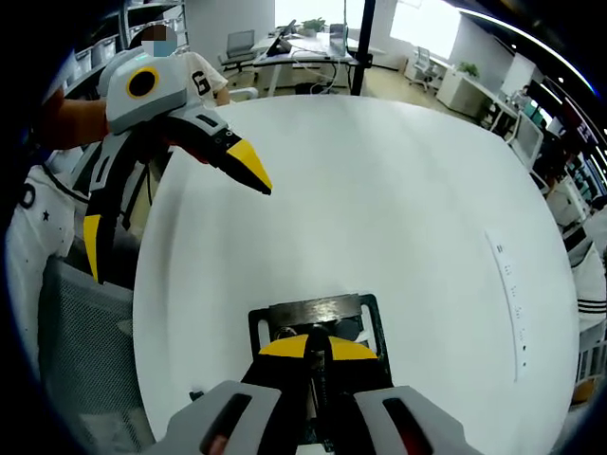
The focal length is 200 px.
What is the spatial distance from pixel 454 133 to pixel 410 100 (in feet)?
7.823

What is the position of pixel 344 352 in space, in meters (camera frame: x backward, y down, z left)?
(-0.087, 0.055, -0.016)

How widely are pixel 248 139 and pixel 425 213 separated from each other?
1.104 feet

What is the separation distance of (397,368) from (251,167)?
0.247 meters

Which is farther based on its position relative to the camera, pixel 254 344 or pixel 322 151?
pixel 322 151

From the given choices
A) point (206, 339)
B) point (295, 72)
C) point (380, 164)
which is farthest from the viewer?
point (295, 72)

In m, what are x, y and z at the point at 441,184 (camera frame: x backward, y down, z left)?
(-0.309, -0.104, -0.240)

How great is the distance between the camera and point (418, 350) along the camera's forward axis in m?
0.187

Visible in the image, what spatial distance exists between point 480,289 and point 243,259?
34.1 cm

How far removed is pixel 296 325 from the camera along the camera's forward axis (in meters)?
0.158

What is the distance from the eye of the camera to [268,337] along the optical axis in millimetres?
191

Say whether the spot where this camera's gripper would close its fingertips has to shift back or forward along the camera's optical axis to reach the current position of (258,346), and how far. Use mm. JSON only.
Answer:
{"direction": "forward", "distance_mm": 58}

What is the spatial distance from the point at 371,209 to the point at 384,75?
3873mm

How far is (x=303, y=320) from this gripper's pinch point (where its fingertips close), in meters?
0.037

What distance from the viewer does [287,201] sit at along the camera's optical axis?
27.1cm

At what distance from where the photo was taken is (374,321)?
0.200 m

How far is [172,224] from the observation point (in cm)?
24.9

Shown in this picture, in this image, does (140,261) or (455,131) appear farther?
(455,131)

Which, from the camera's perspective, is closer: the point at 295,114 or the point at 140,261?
the point at 140,261

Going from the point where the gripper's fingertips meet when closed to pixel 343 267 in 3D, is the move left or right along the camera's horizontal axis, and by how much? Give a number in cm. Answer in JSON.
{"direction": "right", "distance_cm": 3.3}

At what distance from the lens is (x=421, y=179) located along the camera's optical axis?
0.309m

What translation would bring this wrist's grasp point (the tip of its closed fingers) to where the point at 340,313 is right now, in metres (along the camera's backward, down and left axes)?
(-0.040, 0.002, -0.020)

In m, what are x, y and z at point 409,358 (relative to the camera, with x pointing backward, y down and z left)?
(-0.183, 0.136, -0.111)

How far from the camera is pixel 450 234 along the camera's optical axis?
26.0 cm

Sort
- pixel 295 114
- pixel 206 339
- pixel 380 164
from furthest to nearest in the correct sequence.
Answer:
1. pixel 295 114
2. pixel 380 164
3. pixel 206 339

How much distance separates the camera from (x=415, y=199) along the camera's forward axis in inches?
11.25

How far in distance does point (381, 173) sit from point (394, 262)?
0.504 feet
